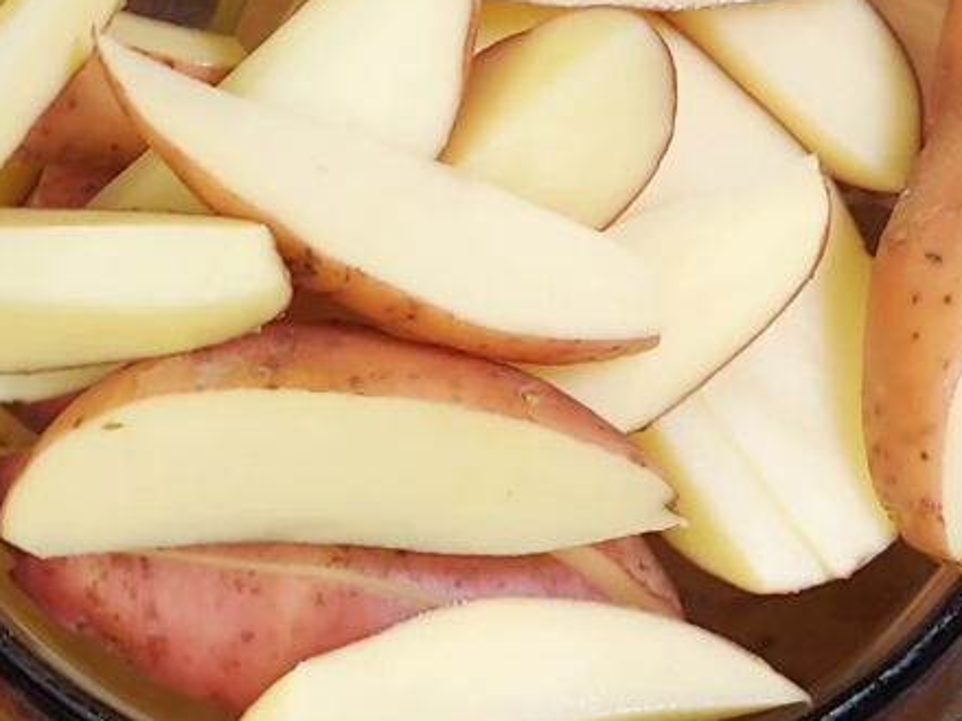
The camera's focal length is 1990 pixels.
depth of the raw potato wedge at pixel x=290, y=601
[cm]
The camera is separated from the raw potato wedge at pixel x=290, y=601 by 25.5 centimeters.

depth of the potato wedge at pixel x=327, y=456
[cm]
The camera is separated from the potato wedge at pixel x=327, y=456 by 24.2 centimeters.

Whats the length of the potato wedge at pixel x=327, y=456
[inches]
Tip to tip, the potato wedge at pixel x=327, y=456 measures about 3.0 inches.

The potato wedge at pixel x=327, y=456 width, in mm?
To fit around the potato wedge at pixel x=327, y=456, the fingers should spread 26 millimeters.

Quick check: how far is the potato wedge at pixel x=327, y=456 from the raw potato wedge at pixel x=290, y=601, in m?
distance from the potato wedge at pixel x=327, y=456 to the raw potato wedge at pixel x=290, y=601 is roughly 0.024 meters

